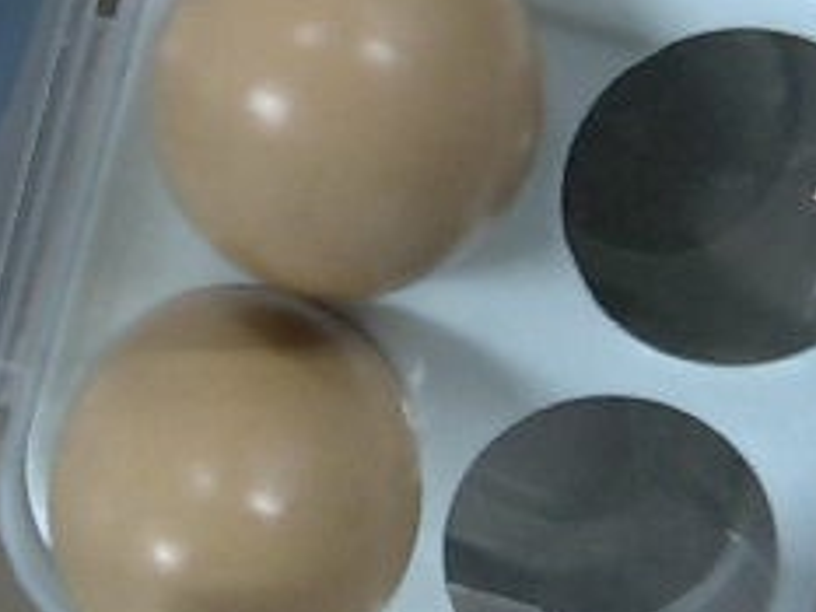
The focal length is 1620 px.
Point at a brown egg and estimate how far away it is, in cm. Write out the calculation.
Pixel: (232, 470)
Edges: (60, 437), (409, 553)
Span in the image = √((409 - 60)² + (553 - 437)²) = 368 px
Physical span ≈ 3.9 cm
Distance = focal length × physical span / span in the image = 1620 × 3.9 / 368 = 17.2 cm
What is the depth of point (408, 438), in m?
0.178
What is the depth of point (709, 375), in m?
0.192
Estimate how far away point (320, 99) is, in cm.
15.5
